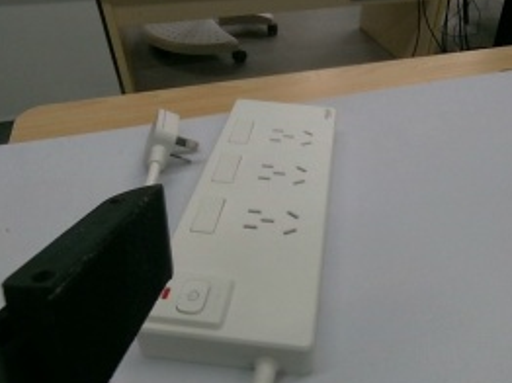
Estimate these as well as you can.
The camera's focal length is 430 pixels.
### If the image is revealed gradually from the bottom up, which of the power strip or the white plug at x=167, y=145 appears last? Return JSON.
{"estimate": "the white plug"}

### Does `assert z(the white plug) >= z(the power strip)` pass, with z the distance along the camera's optical axis? Return JSON.
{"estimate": "yes"}

### Using screen coordinates where y increases downward, is the dy needed to move a cursor from the white plug to the power strip positive or negative? Return JSON.
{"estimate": "positive"}

### Would `dist(the power strip) > dist(the white plug)` evaluate to true, with dist measured from the camera? Return JSON.
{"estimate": "no"}

### To set a sponge in the opposite half of the image from the white plug, should the robot put it in the left or right half? Return JSON.
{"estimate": "right"}

### Swinging the camera left or right: which one points it more away from the white plug? Return JSON.
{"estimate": "right"}

